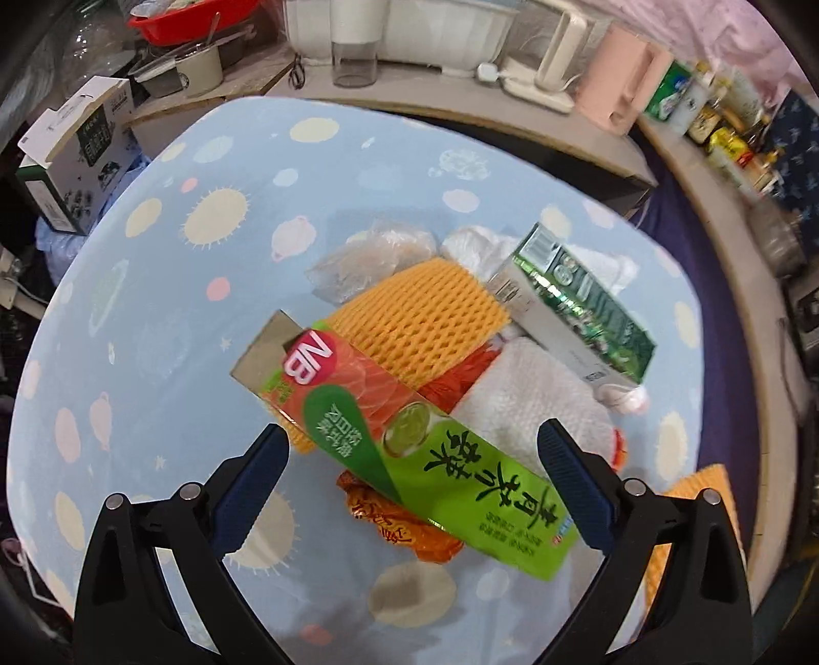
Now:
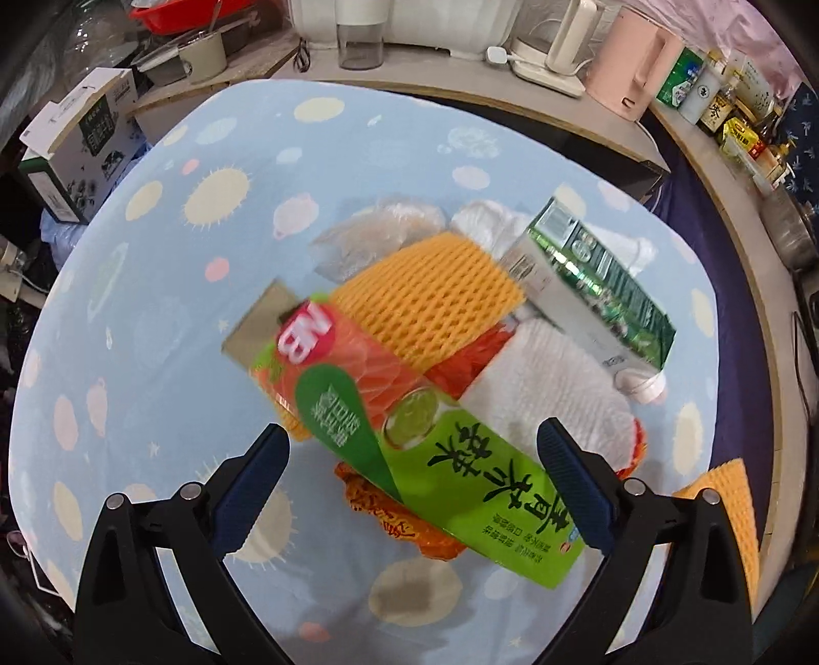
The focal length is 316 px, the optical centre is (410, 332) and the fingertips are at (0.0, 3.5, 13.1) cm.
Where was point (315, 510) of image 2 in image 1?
[316, 513]
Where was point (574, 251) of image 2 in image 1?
[556, 275]
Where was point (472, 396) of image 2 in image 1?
[461, 412]
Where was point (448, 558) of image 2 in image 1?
[442, 561]
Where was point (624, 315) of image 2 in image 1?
[604, 334]
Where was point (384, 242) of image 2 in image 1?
[378, 267]
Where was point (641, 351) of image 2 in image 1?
[620, 366]
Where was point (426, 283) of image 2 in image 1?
[419, 307]
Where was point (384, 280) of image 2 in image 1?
[379, 305]
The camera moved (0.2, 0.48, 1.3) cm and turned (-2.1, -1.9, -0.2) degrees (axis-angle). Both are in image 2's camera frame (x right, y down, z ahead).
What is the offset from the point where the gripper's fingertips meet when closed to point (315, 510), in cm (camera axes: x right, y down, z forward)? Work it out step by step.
Same point in image 1: (316, 513)
Lens distortion: too large to triangulate
Depth by eye: about 14.5 cm
Right of the camera: about -5.2 cm
Down from the camera: about 9.6 cm
From the fingertips = (right, down, depth) - fingertips = (-5.2, 9.6, 14.5) - (0.0, 3.5, 13.1) = (-5.2, 6.1, 1.4) cm
Between the fingers? no
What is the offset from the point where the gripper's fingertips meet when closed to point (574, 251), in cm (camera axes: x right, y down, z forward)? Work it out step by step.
Same point in image 1: (556, 275)
Lens distortion: too large to triangulate
Depth by eye: about 14.4 cm
Right of the camera: about 8.4 cm
Down from the camera: about -4.2 cm
From the fingertips = (right, down, depth) - fingertips = (8.4, -4.2, 14.4) - (0.0, 3.5, 13.1) = (8.4, -7.7, 1.3) cm
Between the fingers? no
